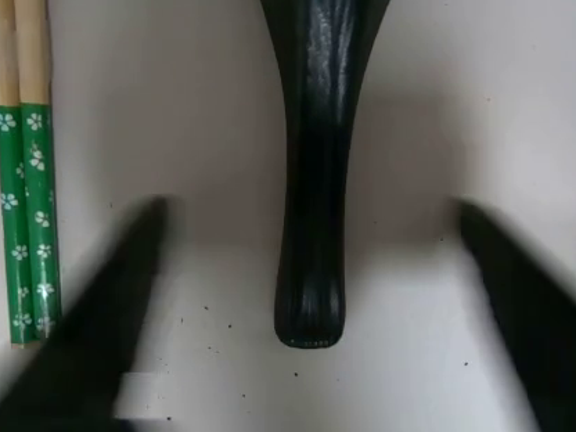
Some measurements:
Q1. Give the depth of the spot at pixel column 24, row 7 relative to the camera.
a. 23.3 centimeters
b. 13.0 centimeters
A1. b

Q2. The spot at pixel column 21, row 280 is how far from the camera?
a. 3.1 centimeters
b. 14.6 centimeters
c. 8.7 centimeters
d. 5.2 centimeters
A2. b

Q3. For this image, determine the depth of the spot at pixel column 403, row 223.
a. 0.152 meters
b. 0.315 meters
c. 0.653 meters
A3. a

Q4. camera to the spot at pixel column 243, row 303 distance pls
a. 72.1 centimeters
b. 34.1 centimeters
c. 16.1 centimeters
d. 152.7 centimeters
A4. c

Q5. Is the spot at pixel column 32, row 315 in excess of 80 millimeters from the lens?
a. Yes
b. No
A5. a

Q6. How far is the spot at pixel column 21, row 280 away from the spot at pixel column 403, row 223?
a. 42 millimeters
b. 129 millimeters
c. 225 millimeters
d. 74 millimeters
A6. b

